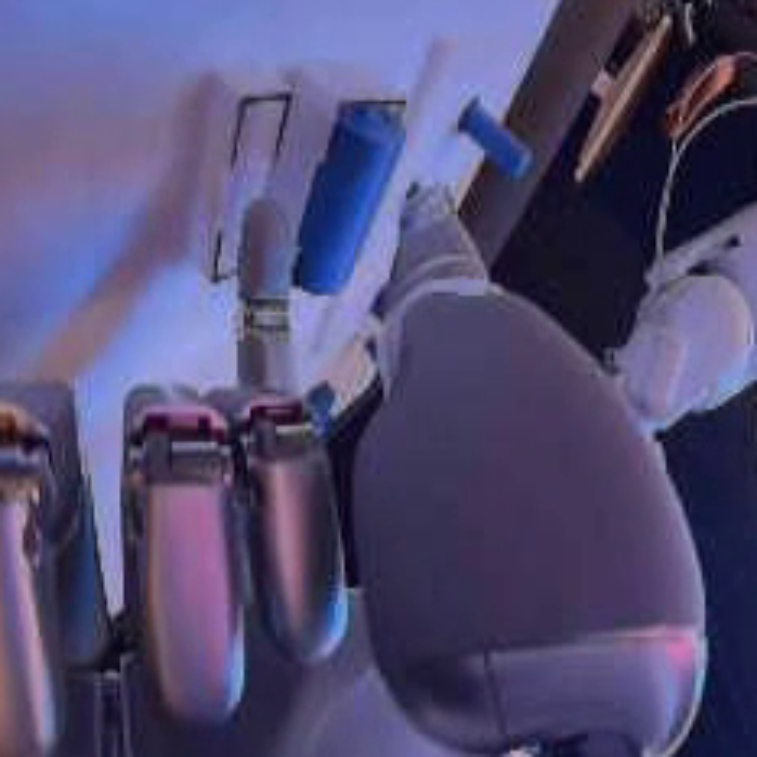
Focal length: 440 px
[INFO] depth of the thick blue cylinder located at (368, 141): 0.134 m.
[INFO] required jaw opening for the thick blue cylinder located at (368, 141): 0.022 m.
